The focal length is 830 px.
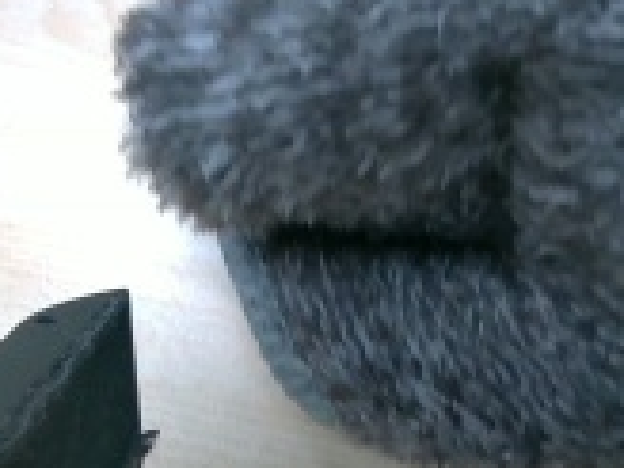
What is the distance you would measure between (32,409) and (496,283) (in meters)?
0.09

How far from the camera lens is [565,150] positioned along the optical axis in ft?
0.33

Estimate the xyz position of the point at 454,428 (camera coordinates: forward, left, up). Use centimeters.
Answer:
(12.1, -2.1, -2.9)

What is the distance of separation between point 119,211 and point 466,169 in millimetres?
84

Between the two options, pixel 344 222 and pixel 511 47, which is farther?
pixel 344 222

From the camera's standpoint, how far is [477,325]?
0.13 meters

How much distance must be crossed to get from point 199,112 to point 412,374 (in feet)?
0.17

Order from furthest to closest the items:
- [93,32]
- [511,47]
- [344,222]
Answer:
[93,32] → [344,222] → [511,47]

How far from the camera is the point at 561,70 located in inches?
3.69

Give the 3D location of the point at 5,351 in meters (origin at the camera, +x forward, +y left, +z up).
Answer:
(0.079, 0.028, -0.011)

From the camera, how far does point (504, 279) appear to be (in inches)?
5.35

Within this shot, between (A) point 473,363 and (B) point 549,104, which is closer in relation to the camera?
(B) point 549,104

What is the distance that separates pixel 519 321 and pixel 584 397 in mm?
18

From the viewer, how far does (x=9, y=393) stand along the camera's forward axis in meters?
0.07

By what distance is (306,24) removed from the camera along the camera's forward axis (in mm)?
95

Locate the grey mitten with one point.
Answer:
(595, 184)

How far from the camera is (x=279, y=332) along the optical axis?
0.427ft

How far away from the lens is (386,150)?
104mm
